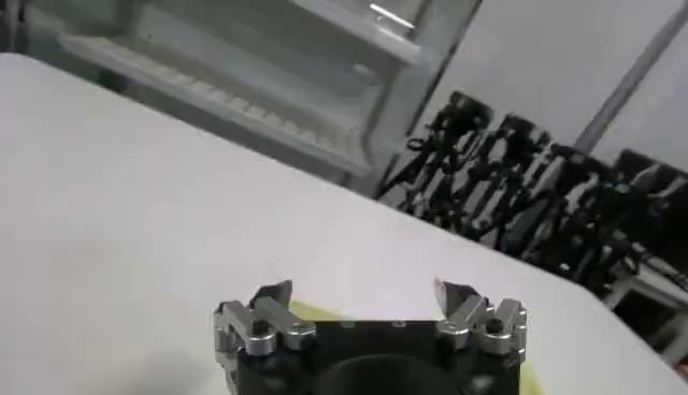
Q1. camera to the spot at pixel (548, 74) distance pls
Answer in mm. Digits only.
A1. 1646

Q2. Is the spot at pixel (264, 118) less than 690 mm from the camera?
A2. No.

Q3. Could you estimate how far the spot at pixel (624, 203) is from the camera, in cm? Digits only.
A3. 143.4

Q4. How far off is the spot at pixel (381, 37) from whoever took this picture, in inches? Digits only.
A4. 39.0

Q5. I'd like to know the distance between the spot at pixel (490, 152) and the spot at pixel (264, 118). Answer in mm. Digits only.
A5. 871

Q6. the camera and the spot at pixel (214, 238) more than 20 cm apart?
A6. Yes.

